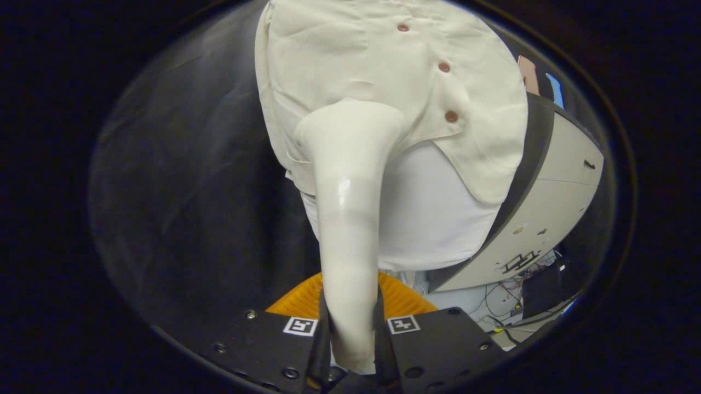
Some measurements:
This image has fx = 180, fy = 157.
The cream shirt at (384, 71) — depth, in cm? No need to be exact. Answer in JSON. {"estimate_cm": 14}
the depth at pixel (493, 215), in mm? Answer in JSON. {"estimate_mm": 234}
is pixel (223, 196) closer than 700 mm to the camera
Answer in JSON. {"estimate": true}
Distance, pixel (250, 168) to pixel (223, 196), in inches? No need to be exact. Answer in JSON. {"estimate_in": 4}
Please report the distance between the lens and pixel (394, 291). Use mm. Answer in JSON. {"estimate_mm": 105}
